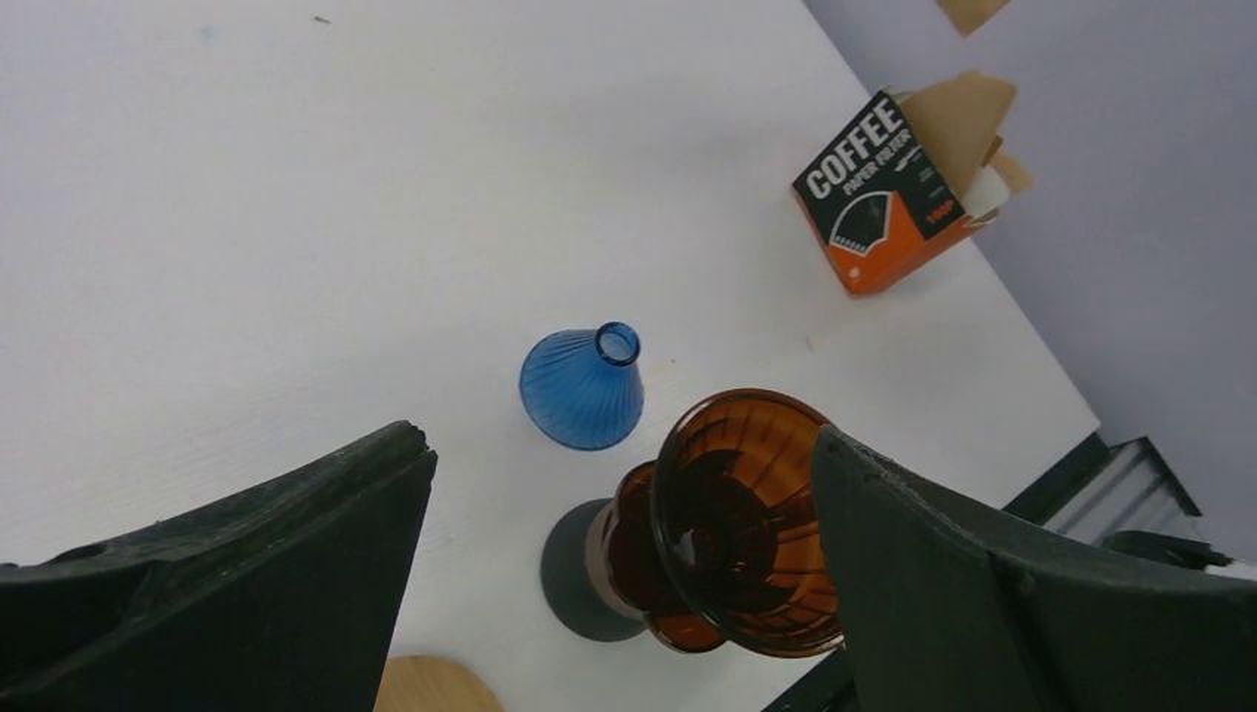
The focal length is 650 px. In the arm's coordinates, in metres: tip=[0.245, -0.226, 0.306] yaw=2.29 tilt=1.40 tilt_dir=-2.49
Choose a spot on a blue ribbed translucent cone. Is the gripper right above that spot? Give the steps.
Blue ribbed translucent cone: at (578, 374)
Where the gripper would land: (454, 600)
Offset right in the picture ≈ 0.054 m
Offset up in the picture ≈ 0.138 m
Picture right, in the arm's axes = (cos(yaw), sin(yaw)) = (cos(2.29), sin(2.29)) = (-0.659, 0.752)
Picture up, in the arm's axes = (-sin(yaw), cos(yaw)) = (-0.752, -0.659)
Move = offset right × picture right + offset up × picture up = 0.054 × (-0.659, 0.752) + 0.138 × (-0.752, -0.659) = (-0.139, -0.050) m
Goal = tip + move = (0.245, -0.226) + (-0.139, -0.050) = (0.106, -0.276) m
Distance to move = √((-0.139)² + (-0.050)²) = 0.148 m
Lined up (within 0.02 m)? 0.148 ≥ 0.02, so no
